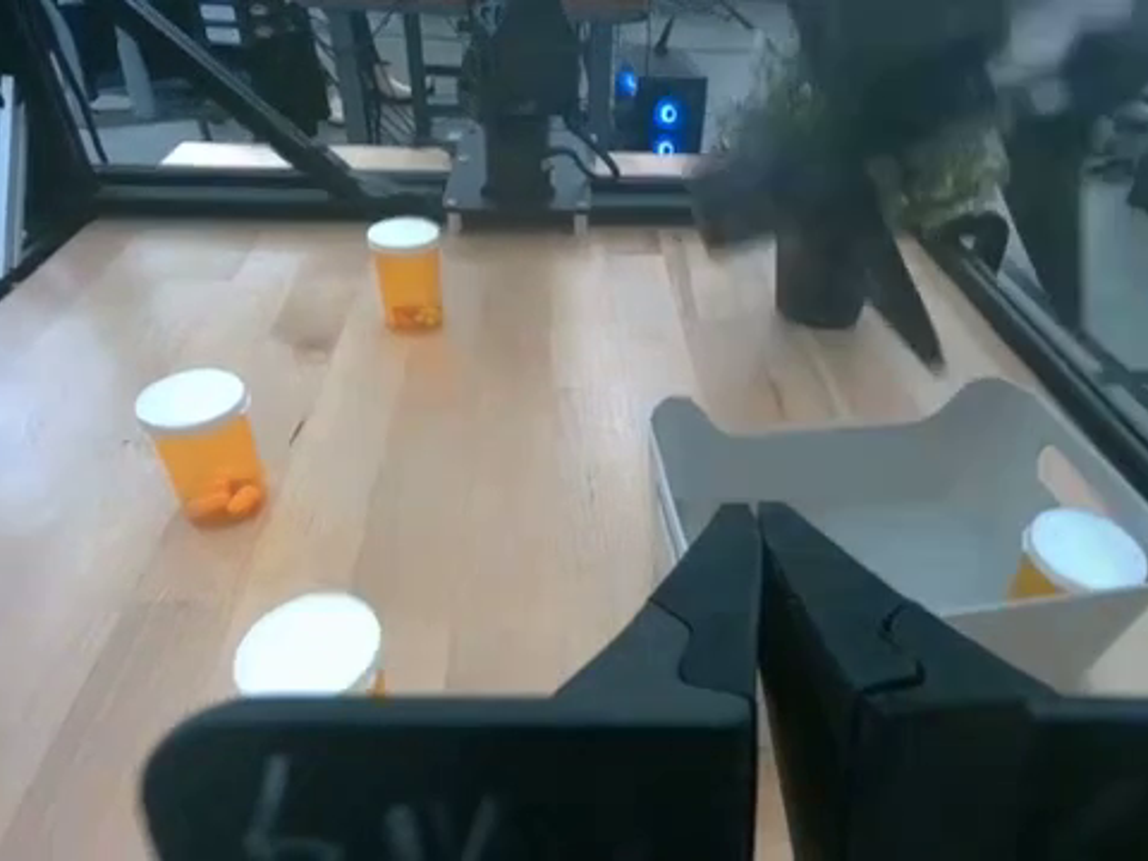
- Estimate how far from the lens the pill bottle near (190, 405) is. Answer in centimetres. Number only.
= 35.0
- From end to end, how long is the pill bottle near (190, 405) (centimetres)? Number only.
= 7.5
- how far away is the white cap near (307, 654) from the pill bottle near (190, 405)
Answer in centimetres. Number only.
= 16.4
